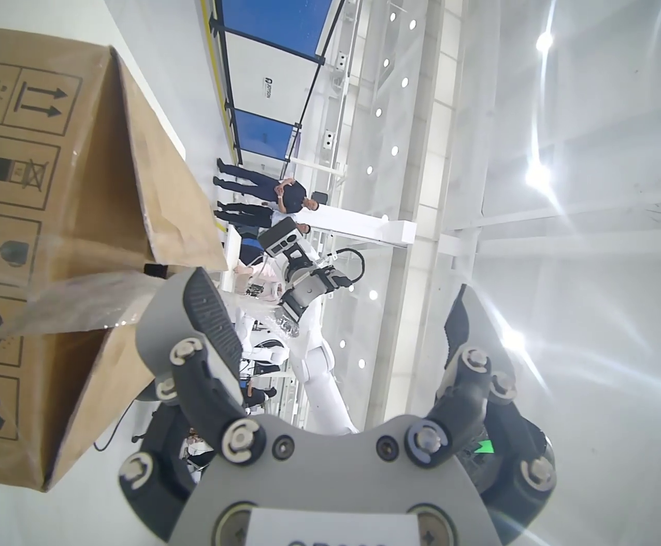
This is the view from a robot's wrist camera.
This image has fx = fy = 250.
What's the as-the-crow-flies distance from pixel 137,31 to the box at 76,206? [inches]
Answer:
~75.3 inches.
Is pixel 513,470 more in the foreground than pixel 85,92? (yes/no)
Answer:
Yes.
Could you check if pixel 93,252 is closer to the camera than 3 inches? (yes/no)
Answer:
No.
In this image, which is closer: the box at 76,206 or pixel 137,31?
Answer:
The box at 76,206.
If I drew a straight line from pixel 415,122 to pixel 513,470, how long would it be? [inches]
Answer:
~257.3 inches.
Find the distance between pixel 207,33 and the camera. [inches]
Answer:
~85.2 inches.
